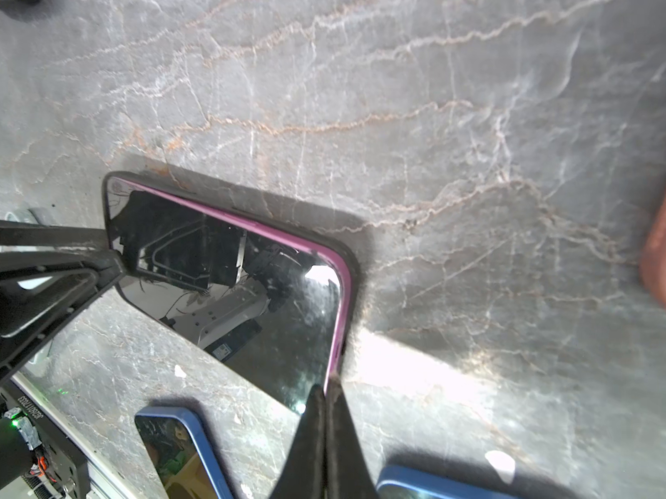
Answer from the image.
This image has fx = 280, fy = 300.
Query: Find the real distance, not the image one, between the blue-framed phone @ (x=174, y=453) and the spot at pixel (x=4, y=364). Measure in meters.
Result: Straight line: 0.111 m.
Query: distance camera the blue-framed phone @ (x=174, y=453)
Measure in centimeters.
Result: 19.2 cm or so.
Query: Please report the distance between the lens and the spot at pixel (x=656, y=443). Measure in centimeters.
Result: The depth is 8.8 cm.
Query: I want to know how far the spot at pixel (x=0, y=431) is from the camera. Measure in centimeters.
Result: About 30.2 cm.
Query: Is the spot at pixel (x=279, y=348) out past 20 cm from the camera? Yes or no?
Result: no
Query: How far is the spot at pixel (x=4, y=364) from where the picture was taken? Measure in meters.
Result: Roughly 0.129 m from the viewpoint.
